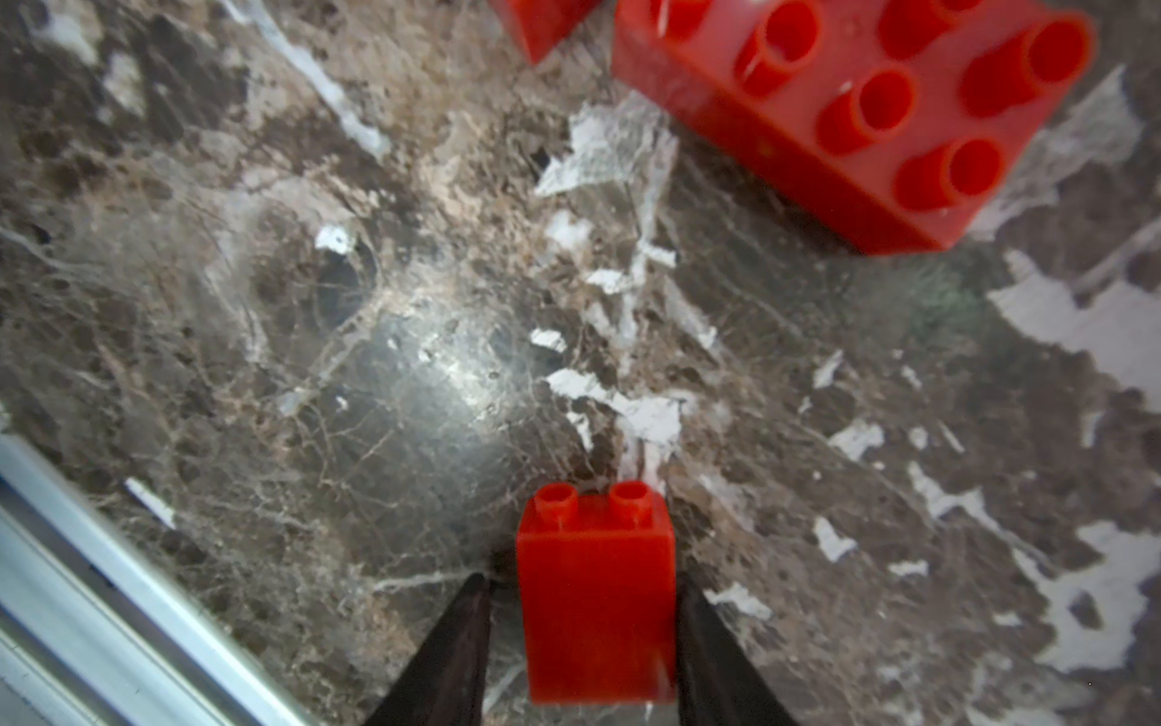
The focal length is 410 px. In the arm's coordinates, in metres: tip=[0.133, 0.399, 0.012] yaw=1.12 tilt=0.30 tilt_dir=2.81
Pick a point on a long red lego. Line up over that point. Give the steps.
Long red lego: pixel (594, 542)
Where the gripper would land: (577, 595)
Offset right in the image ≈ 0.003 m
Offset up in the image ≈ 0.021 m
Image right, in the arm's axes = (cos(yaw), sin(yaw)) = (cos(1.12), sin(1.12)) = (0.436, 0.900)
Image up, in the arm's axes = (-sin(yaw), cos(yaw)) = (-0.900, 0.436)
Move = offset right × image right + offset up × image up = 0.003 × (0.436, 0.900) + 0.021 × (-0.900, 0.436) = (-0.018, 0.012) m
Target = tip + move = (0.133, 0.399) + (-0.018, 0.012) = (0.115, 0.411) m
Length of the move = √((-0.018)² + 0.012²) = 0.022 m
Lined up to begin with (within 0.02 m)? 0.022 ≥ 0.02, so no
